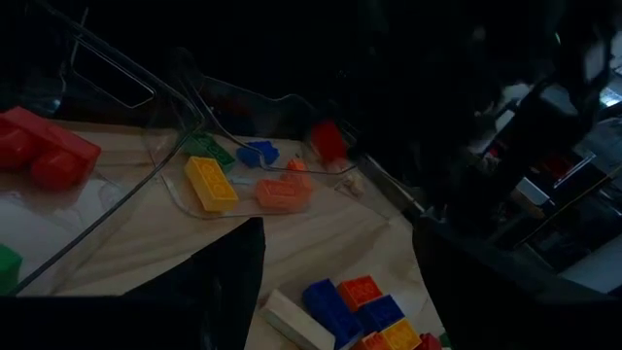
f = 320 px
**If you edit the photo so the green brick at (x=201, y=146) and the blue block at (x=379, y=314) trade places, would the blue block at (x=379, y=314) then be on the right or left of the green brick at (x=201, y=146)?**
Left

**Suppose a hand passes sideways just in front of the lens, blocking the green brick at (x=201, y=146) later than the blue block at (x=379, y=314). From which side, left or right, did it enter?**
Right

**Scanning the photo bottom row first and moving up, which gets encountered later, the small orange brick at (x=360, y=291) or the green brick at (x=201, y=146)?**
The green brick

